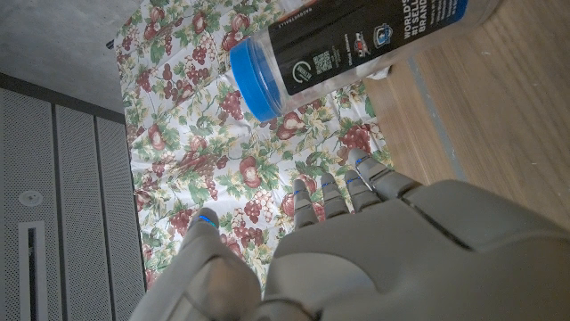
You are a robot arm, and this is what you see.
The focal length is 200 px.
(1) Which is nearer to the camera, would you say: point (x=224, y=119) or the bottle at (x=356, y=45)?
Solution: Looking at point (x=224, y=119) and the bottle at (x=356, y=45), the camera sits closer to the bottle at (x=356, y=45).
(2) Which is nearer to the camera, would you say: point (x=312, y=143) or point (x=77, y=137)?
Solution: Looking at point (x=312, y=143) and point (x=77, y=137), the camera sits closer to point (x=312, y=143).
(3) Which is nearer to the camera, would you say: point (x=233, y=12) or point (x=480, y=111)?
Solution: Looking at point (x=233, y=12) and point (x=480, y=111), the camera sits closer to point (x=480, y=111).
(4) Which is nearer to the camera, would you say: point (x=118, y=135) or point (x=315, y=54)?
Solution: Looking at point (x=118, y=135) and point (x=315, y=54), the camera sits closer to point (x=315, y=54).
(5) How much is the distance from point (x=480, y=111) to the bottle at (x=356, y=45)? Give it in centimeters. Roughly is fine.
Solution: Taking depth into account, point (x=480, y=111) and the bottle at (x=356, y=45) are 13 cm apart.
(6) Measure how far point (x=118, y=135) and point (x=224, y=119) are from each other. Give it in centimeters. Roughly is fine.
Solution: Point (x=224, y=119) lies at a distance from point (x=118, y=135) of about 119 cm.
